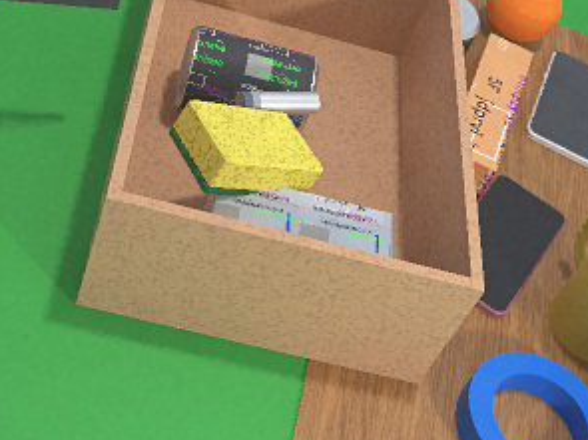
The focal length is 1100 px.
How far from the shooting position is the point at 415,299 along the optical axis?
2.487 ft

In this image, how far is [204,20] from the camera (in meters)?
1.021

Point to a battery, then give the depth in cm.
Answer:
[280, 102], 84.0 cm

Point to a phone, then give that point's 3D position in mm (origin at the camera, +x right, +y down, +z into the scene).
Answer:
(573,108), at (277, -112, 1098)

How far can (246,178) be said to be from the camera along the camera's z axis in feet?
2.535

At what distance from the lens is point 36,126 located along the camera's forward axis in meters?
0.881

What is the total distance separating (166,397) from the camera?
763 mm

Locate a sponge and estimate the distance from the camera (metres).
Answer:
[244,150], 0.768 metres

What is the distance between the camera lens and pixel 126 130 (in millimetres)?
740

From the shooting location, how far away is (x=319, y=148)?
0.959 meters

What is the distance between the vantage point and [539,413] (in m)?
0.853
